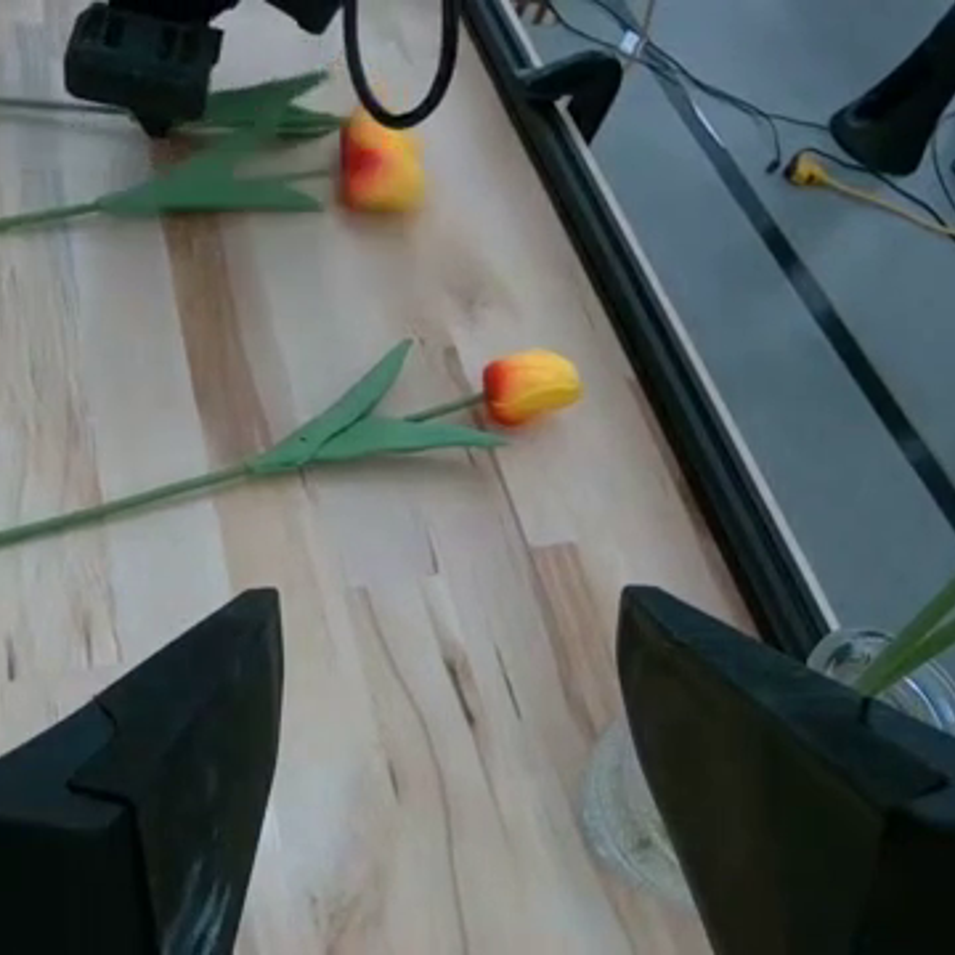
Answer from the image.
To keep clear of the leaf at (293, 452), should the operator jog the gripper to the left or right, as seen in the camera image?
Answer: Right.
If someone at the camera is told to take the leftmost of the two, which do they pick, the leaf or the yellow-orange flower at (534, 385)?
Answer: The leaf.
